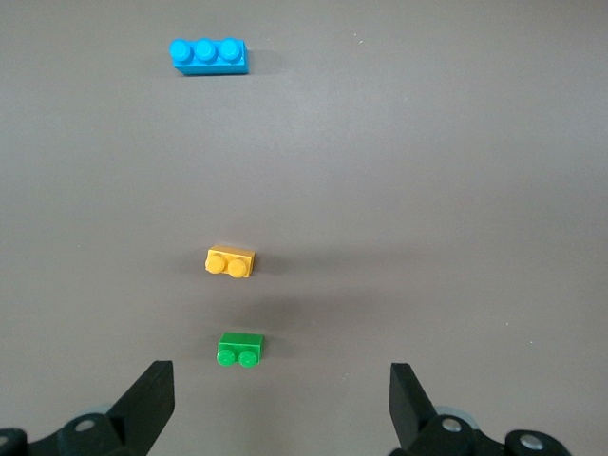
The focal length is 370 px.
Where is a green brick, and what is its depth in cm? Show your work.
Pixel: (241, 349)
Edge pixels: (218, 348), (261, 351)
Size in pixels = sqrt((261 - 218)**2 + (351 - 348)**2) = 43 px
True size ~ 6.5 cm
Distance = focal length * true size / size in pixels = 370 * 6.5 / 43 = 55.9 cm
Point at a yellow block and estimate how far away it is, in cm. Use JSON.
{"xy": [231, 262], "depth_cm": 51.2}
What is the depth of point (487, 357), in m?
0.59
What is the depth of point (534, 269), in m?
0.57
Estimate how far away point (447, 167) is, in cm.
54.4
